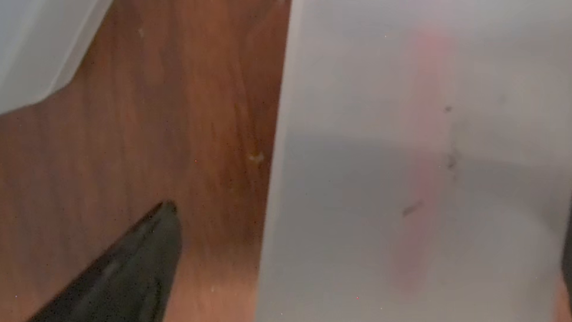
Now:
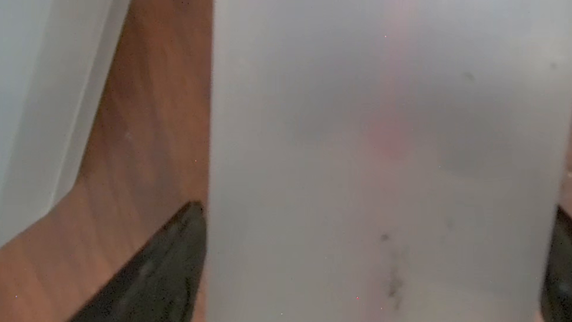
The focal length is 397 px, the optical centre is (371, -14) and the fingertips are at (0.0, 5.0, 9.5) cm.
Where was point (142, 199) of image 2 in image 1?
[145, 100]
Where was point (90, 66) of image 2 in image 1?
out of view
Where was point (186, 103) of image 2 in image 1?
[209, 3]
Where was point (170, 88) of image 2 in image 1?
out of view
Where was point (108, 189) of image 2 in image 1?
[109, 87]
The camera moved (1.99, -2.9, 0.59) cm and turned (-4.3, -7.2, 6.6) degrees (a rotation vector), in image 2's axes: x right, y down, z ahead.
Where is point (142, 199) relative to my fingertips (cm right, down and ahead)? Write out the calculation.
Same point in image 1: (145, 100)
Lens distortion: small
Corrected for the turn = (145, 100) rotated by (4.3, 7.2, -6.6) degrees = (222, 83)
Shift in y = 83 - 199 = -116 px
Pixels from centre = 83 - (-14) = 97 px
Depth = (focal length * move down - pixels from centre * move ahead) / shift = (397 * (-2.9) - 97 * 0.59) / (-116) = (-1151.3 - 57.23) / (-116) = -1208.53 / (-116) = 10.4 cm
Right of the camera: about -6.0 cm
Down from the camera: about 5.2 cm
Offset = (right, down, depth) - fingertips = (-6.0, 5.2, 10.4) - (0.0, 5.0, 9.5) = (-6.0, 0.2, 0.9) cm
Between the fingers? no
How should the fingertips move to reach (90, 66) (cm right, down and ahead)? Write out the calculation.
Same point in image 1: out of view, so can't triangulate
Estimated depth: about 9.6 cm
Right of the camera = (x - centre x) * depth / focal length = (90 - 371) * 9.6 / 397 = -6.8 cm
Down from the camera = (y - centre y) * depth / focal length = (66 - (-14)) * 9.6 / 397 = 1.9 cm
Offset = (right, down, depth) - fingertips = (-6.8, 1.9, 9.6) - (0.0, 5.0, 9.5) = (-6.8, -3.1, 0.1) cm
Between the fingers? no
